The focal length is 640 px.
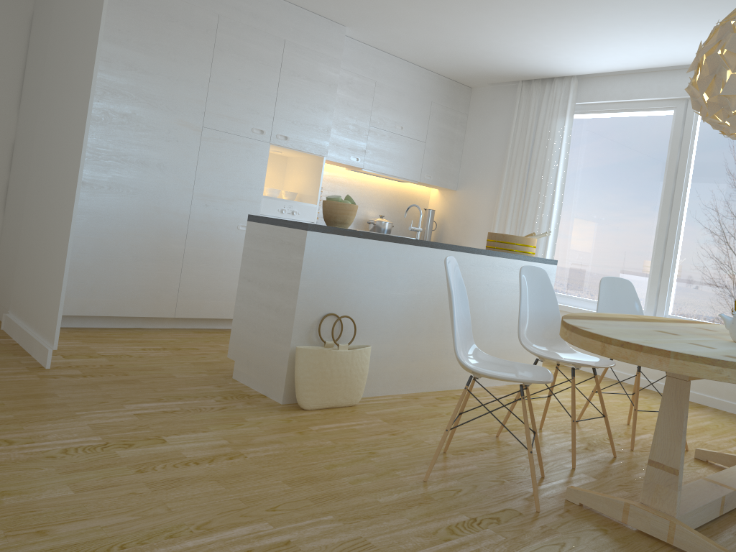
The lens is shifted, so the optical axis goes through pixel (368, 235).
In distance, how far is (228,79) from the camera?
16.0 feet

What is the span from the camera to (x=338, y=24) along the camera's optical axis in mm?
5509

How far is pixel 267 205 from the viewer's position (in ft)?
17.2

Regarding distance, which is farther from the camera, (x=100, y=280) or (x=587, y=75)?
(x=587, y=75)

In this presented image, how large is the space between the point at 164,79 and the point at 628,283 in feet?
11.3

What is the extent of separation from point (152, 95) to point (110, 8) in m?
0.61

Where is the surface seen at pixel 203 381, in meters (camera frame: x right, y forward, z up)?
(-0.91, 3.51, -0.80)

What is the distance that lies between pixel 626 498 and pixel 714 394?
9.03 ft

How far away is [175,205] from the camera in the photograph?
4.70 meters

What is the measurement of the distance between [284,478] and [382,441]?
695mm

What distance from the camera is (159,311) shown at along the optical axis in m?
4.70

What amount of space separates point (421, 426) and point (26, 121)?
3.29 meters

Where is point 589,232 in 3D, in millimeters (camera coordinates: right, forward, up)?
(2064, 5941, 31)

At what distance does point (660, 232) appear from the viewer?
5.42 metres

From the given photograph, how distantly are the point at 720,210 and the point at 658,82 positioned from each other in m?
1.24

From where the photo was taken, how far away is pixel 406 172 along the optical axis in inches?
257

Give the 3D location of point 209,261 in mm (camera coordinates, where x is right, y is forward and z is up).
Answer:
(-1228, 4927, -202)

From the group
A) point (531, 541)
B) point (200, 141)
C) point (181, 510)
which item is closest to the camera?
point (181, 510)

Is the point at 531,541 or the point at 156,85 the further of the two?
the point at 156,85

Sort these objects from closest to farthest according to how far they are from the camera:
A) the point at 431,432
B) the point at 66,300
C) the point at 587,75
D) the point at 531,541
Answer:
the point at 531,541 → the point at 431,432 → the point at 66,300 → the point at 587,75

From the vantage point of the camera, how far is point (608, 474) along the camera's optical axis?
2959mm

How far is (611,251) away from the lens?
5.76m

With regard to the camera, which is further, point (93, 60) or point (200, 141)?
point (200, 141)
